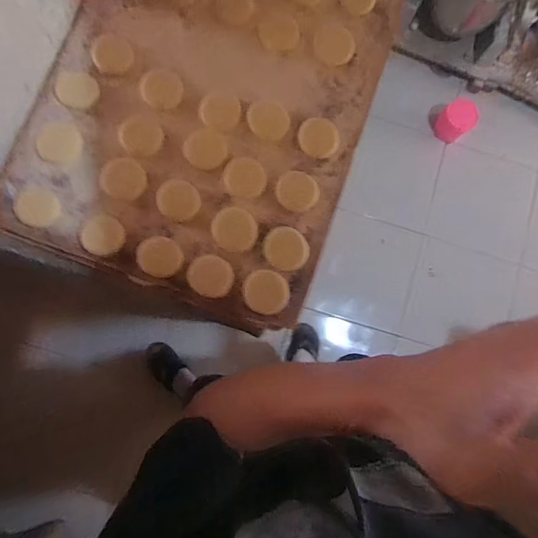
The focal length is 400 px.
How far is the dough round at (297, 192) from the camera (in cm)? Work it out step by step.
Opposite edges: (274, 191), (320, 191)
Real size ≈ 6.1 cm
Size in pixels = 320 - 274 = 46 px
Depth = focal length × real size / size in pixels = 400 × 6.1 / 46 = 53.0 cm
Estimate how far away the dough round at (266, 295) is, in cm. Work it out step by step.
Opposite edges: (242, 292), (290, 292)
Real size ≈ 6.1 cm
Size in pixels = 290 - 242 = 48 px
Depth = focal length × real size / size in pixels = 400 × 6.1 / 48 = 50.8 cm
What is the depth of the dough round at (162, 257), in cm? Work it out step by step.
Opposite edges: (136, 257), (184, 257)
Real size ≈ 6.1 cm
Size in pixels = 184 - 136 = 48 px
Depth = focal length × real size / size in pixels = 400 × 6.1 / 48 = 50.8 cm
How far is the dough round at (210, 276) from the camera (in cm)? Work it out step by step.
Opposite edges: (186, 276), (234, 276)
Real size ≈ 6.2 cm
Size in pixels = 234 - 186 = 48 px
Depth = focal length × real size / size in pixels = 400 × 6.2 / 48 = 51.7 cm
